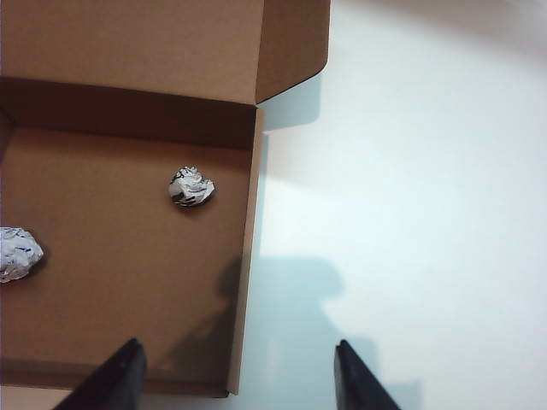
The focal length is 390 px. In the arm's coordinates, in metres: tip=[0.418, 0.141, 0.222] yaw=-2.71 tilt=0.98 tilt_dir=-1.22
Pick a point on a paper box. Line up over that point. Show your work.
Paper box: pixel (124, 91)
Going straight down, the gripper lands at: (234, 368)
Error right in the picture ≈ -0.088 m
Error up in the picture ≈ 0.176 m
Picture right, in the arm's axes = (cos(yaw), sin(yaw)) = (cos(-2.71), sin(-2.71)) = (-0.908, -0.418)
Picture up, in the arm's axes = (-sin(yaw), cos(yaw)) = (0.418, -0.908)
Move = error right × picture right + error up × picture up = -0.088 × (-0.908, -0.418) + 0.176 × (0.418, -0.908) = (0.153, -0.123) m
Target = tip + move = (0.418, 0.141) + (0.153, -0.123) = (0.571, 0.018) m
Length of the move = √(0.153² + (-0.123)²) = 0.196 m
Lined up to begin with (within 0.02 m)? 0.196 ≥ 0.02, so no
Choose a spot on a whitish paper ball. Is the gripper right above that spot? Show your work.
Whitish paper ball: pixel (21, 252)
Going straight down, the gripper lands at: (234, 368)
Error right in the picture ≈ -0.145 m
Error up in the picture ≈ 0.069 m
Picture right, in the arm's axes = (cos(yaw), sin(yaw)) = (cos(-2.71), sin(-2.71)) = (-0.908, -0.418)
Picture up, in the arm's axes = (-sin(yaw), cos(yaw)) = (0.418, -0.908)
Move = error right × picture right + error up × picture up = -0.145 × (-0.908, -0.418) + 0.069 × (0.418, -0.908) = (0.161, -0.002) m
Target = tip + move = (0.418, 0.141) + (0.161, -0.002) = (0.579, 0.139) m
Length of the move = √(0.161² + (-0.002)²) = 0.161 m
Lined up (within 0.02 m)? 0.161 ≥ 0.02, so no
